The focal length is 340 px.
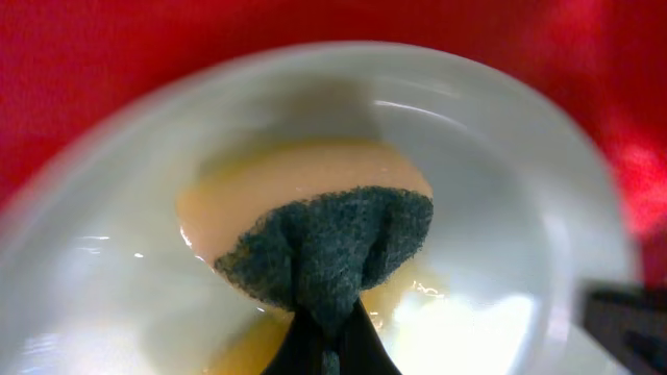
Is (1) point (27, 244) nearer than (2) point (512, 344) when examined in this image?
Yes

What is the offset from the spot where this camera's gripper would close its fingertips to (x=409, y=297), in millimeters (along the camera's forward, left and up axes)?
(17, -26, -3)

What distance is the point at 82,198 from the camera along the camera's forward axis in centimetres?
7.9

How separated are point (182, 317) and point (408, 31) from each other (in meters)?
0.105

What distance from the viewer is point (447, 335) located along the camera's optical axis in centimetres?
11.9

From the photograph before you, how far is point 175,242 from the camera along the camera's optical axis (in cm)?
9.0

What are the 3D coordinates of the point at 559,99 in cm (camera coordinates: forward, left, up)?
(11.3, -7.6, 3.0)

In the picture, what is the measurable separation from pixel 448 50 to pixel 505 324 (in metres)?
0.098

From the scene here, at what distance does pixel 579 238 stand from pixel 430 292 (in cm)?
6.0

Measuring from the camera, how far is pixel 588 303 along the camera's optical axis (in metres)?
0.115

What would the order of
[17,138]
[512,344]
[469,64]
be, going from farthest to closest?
[512,344]
[469,64]
[17,138]

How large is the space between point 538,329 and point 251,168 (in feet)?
0.404

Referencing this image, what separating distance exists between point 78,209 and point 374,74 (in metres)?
0.080

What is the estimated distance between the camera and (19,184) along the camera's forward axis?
79 mm

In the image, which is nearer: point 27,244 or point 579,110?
point 27,244

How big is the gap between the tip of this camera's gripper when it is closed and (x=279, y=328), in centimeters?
1.8

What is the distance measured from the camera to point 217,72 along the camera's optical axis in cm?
8.3

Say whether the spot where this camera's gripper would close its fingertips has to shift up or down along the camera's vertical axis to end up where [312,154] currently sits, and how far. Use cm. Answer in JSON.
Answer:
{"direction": "up", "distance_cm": 4.2}

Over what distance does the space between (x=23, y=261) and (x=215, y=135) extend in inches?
2.13

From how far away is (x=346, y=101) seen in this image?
0.089 meters

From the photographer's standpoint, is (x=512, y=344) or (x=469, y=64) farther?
(x=512, y=344)

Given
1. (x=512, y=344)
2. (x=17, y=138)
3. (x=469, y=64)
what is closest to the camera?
(x=17, y=138)

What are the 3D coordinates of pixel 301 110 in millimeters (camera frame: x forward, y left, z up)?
(87, 8, 20)

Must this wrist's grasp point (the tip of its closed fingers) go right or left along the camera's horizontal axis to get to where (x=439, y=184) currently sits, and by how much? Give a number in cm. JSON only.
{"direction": "right", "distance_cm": 3.3}

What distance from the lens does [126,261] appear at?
89mm

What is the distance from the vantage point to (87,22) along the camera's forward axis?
0.245ft

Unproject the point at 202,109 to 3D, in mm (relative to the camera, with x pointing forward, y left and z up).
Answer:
(80, 31, 19)
